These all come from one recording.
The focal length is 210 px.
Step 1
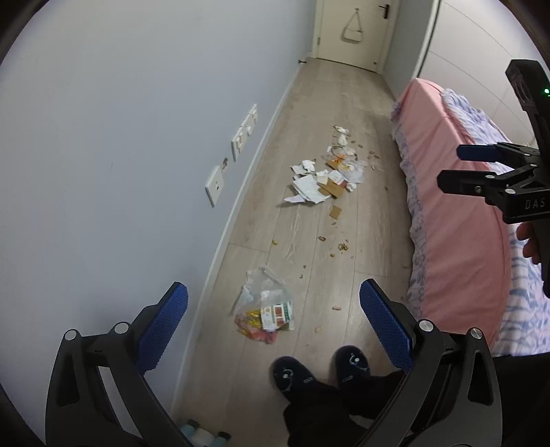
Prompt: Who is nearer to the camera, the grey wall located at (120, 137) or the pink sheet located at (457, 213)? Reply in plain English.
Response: The grey wall is in front.

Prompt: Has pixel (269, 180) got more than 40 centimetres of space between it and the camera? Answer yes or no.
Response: yes

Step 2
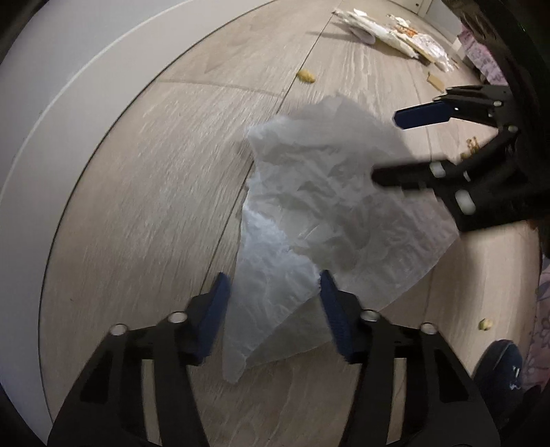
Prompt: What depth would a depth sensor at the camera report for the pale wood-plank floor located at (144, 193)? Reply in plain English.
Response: Roughly 14.7 centimetres.

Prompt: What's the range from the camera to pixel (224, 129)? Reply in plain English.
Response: 16.7 centimetres or so.

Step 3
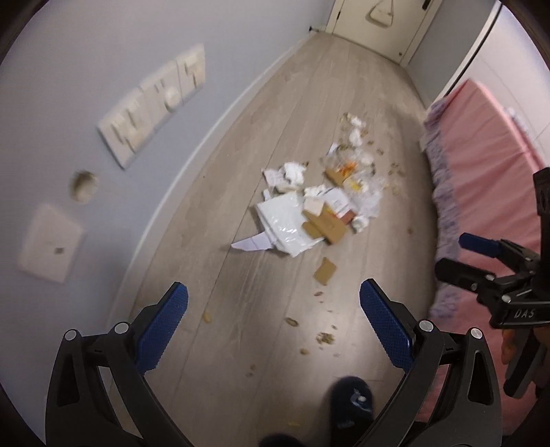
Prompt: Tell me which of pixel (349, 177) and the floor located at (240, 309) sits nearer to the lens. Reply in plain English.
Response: The floor located at (240, 309) is in front.

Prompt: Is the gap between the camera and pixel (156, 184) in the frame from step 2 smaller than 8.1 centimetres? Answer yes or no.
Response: no

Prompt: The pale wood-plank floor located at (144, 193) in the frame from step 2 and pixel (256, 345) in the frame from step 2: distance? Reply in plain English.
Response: 14.0 centimetres

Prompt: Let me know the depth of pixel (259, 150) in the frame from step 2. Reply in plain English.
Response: Roughly 16.0 centimetres from the viewpoint.

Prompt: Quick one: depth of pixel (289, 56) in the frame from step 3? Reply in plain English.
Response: It's 89.8 centimetres away.

